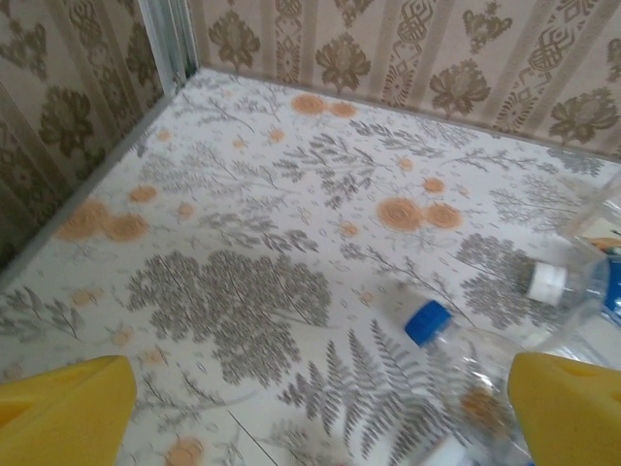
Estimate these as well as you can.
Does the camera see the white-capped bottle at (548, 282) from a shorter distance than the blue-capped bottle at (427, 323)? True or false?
false

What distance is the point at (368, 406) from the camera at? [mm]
~249 mm

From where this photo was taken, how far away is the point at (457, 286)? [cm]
~30.8 cm

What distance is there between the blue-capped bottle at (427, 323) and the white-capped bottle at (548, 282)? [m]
~0.115 m

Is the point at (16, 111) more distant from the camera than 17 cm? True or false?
true

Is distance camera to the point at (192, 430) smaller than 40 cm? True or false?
true

